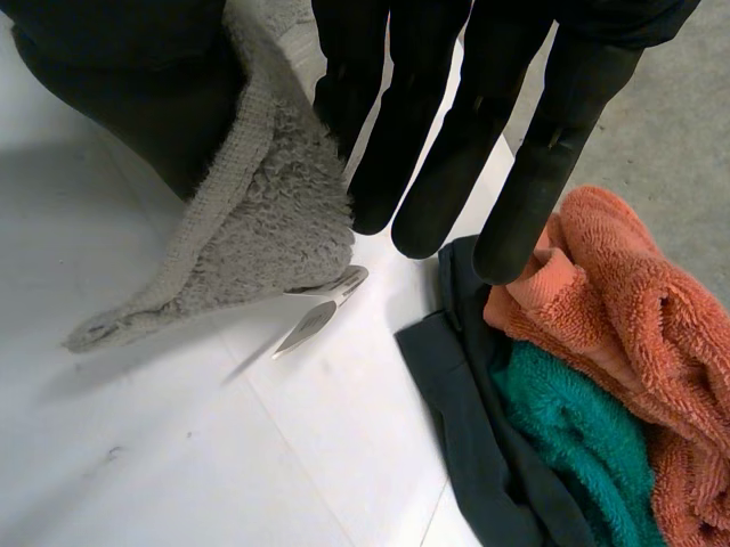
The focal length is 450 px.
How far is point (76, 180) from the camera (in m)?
0.148
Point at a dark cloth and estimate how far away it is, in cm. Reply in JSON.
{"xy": [513, 500], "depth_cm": 24.9}
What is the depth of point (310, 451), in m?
0.188
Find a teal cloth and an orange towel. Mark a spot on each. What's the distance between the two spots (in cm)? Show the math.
Teal cloth: pixel (582, 432), depth ≈ 22.7 cm
Orange towel: pixel (599, 299), depth ≈ 21.3 cm
Offset across the image ≈ 6.9 cm
Depth offset = 22.7 - 21.3 = 1.4 cm
Straight-line distance = √(offset across the image² + depth offset²) = √(6.9² + 1.4²) = 7.0 cm
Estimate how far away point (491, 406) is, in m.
0.254
